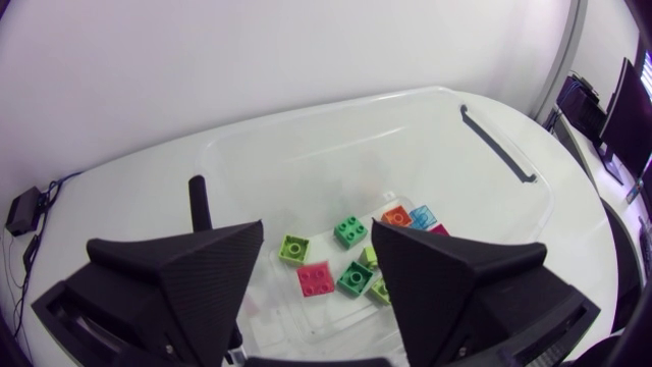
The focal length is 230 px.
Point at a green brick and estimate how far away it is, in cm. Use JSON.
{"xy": [350, 231], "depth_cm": 28.1}
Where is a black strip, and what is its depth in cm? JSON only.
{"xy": [495, 147], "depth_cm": 19.5}
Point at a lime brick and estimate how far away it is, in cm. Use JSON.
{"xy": [295, 246], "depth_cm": 26.7}
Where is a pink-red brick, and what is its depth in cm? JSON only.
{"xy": [315, 277], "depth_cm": 23.9}
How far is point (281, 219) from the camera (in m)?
0.249
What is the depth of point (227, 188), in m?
0.182
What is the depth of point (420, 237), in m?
0.067
